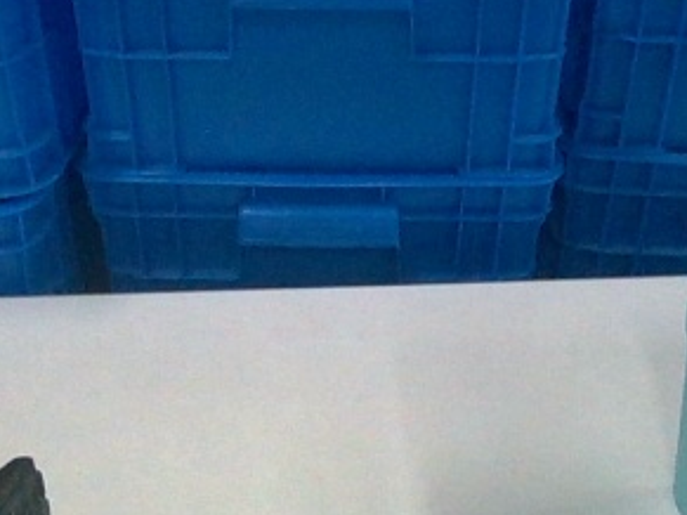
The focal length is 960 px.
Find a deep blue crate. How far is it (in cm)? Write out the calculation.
Pixel: (371, 41)
Edges: (76, 2), (567, 2)
Size in pixels = 567 - 76 = 491 px
Real size: about 28.4 cm
Distance = focal length * real size / size in pixels = 960 * 28.4 / 491 = 55.5 cm
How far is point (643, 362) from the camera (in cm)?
52.9
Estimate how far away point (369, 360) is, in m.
0.529
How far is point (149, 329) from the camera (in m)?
0.550
